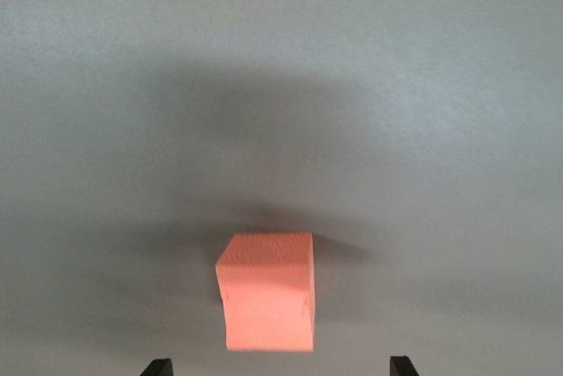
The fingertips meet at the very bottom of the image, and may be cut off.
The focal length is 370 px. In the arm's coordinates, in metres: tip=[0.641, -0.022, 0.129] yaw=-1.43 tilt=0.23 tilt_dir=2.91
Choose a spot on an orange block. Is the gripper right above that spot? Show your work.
Orange block: pixel (264, 268)
Where the gripper would land: (297, 287)
Offset right in the picture ≈ -0.021 m
Offset up in the picture ≈ 0.012 m
Picture right, in the arm's axes = (cos(yaw), sin(yaw)) = (cos(-1.43), sin(-1.43)) = (0.140, -0.990)
Picture up, in the arm's axes = (-sin(yaw), cos(yaw)) = (0.990, 0.140)
Move = offset right × picture right + offset up × picture up = -0.021 × (0.140, -0.990) + 0.012 × (0.990, 0.140) = (0.009, 0.022) m
Goal = tip + move = (0.641, -0.022) + (0.009, 0.022) = (0.650, 0.000) m
Length of the move = √(0.009² + 0.022²) = 0.024 m
Lined up (within 0.02 m)? 0.024 ≥ 0.02, so no
